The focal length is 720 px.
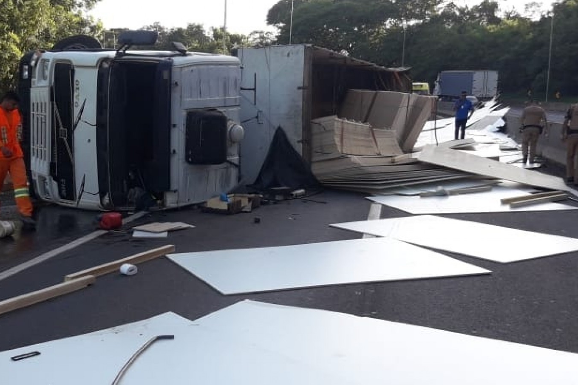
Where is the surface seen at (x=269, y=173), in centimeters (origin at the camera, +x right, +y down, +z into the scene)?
(-35, -33, 1269)

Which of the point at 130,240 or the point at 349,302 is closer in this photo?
the point at 349,302

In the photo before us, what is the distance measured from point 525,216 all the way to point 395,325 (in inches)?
219

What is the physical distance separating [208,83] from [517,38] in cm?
7110

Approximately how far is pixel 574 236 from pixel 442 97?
45315 millimetres

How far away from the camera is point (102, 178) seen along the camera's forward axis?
32.0 ft

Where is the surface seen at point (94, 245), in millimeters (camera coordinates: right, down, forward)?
(-2201, 606, 8171)

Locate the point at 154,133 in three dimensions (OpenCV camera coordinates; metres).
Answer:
(-1.86, -0.81, 10.04)

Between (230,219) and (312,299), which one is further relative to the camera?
(230,219)

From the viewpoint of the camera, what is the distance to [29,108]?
10266mm

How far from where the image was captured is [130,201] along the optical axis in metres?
10.2

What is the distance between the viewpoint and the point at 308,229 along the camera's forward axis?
929cm

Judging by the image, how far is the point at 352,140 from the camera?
1346cm

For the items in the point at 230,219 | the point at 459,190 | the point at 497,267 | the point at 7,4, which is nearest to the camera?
the point at 497,267

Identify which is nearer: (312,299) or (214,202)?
(312,299)

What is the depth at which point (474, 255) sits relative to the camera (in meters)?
7.67

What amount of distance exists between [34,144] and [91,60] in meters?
1.67

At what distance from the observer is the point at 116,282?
659 cm

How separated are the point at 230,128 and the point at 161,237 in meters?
2.84

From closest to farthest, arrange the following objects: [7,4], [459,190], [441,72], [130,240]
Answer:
1. [130,240]
2. [459,190]
3. [7,4]
4. [441,72]

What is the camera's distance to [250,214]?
10.5 m

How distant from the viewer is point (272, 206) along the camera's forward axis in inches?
445

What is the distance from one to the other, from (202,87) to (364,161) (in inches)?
156
